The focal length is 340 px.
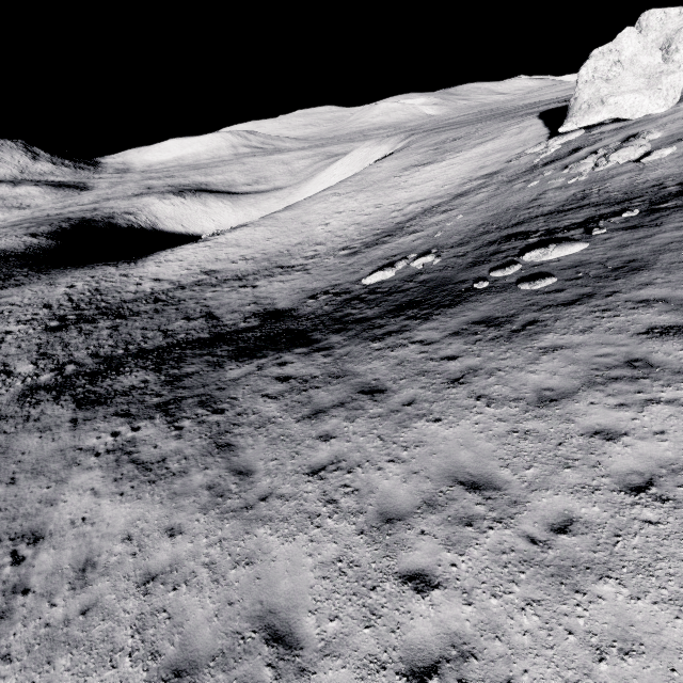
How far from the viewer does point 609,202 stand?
1545 cm

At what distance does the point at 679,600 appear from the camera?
4.19 meters

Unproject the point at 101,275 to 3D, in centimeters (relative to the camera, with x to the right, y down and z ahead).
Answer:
(-2971, -814, 4234)

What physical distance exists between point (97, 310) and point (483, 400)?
118ft

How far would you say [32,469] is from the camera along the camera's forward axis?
42.0 feet

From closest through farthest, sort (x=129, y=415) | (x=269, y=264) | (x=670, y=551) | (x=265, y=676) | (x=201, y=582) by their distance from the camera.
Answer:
(x=670, y=551) → (x=265, y=676) → (x=201, y=582) → (x=129, y=415) → (x=269, y=264)

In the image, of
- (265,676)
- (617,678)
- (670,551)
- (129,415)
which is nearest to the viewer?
(617,678)

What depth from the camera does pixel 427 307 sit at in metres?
13.3

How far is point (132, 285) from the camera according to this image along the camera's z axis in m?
37.4

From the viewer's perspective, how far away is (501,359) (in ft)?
29.0

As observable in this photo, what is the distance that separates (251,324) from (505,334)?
14860mm

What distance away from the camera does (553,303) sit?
32.9 ft

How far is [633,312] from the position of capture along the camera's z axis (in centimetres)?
838

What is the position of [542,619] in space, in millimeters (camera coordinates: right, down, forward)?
(2653, 3666, 4504)

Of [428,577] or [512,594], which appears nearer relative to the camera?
[512,594]

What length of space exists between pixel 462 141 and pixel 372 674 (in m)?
54.6

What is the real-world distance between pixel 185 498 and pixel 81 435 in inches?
331

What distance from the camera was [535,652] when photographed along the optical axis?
14.1ft

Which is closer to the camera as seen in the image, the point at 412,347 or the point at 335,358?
the point at 412,347

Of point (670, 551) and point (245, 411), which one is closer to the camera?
point (670, 551)

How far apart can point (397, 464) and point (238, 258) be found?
1440 inches

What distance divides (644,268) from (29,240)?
10133 centimetres

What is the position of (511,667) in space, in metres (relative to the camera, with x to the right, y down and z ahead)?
(2.12, 4.07, 4.26)
